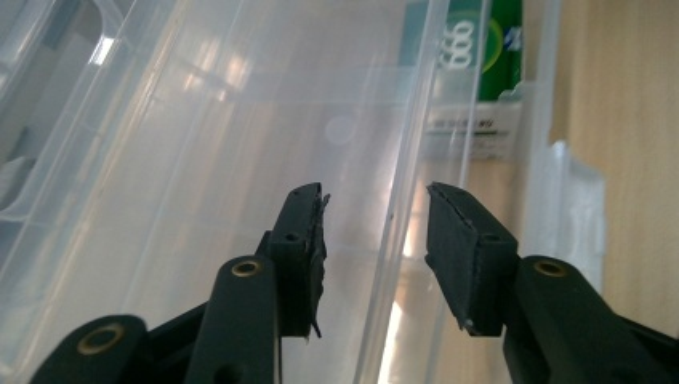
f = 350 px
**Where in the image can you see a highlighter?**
I don't see any highlighter in this image.

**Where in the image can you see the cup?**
The camera can't see the cup from here.

